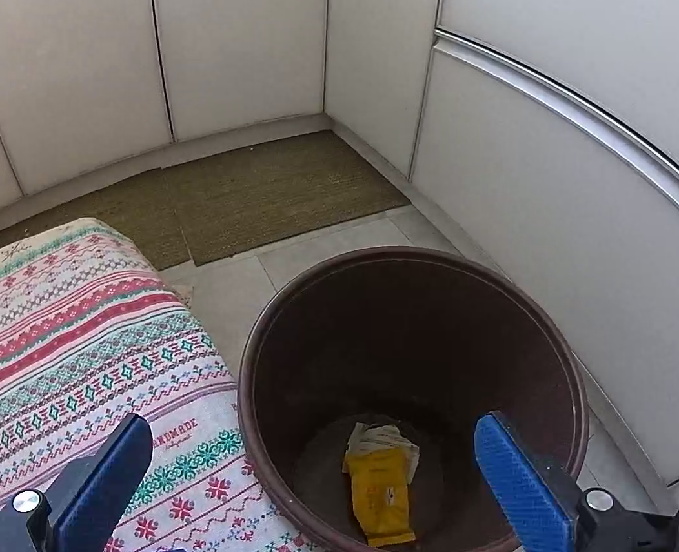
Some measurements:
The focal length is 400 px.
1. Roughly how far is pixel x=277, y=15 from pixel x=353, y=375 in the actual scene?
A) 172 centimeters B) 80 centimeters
B
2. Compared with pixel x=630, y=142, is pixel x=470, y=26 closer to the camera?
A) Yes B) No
B
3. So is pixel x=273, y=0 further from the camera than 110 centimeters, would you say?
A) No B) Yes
A
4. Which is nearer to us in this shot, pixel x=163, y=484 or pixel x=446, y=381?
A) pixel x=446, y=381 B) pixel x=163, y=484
B
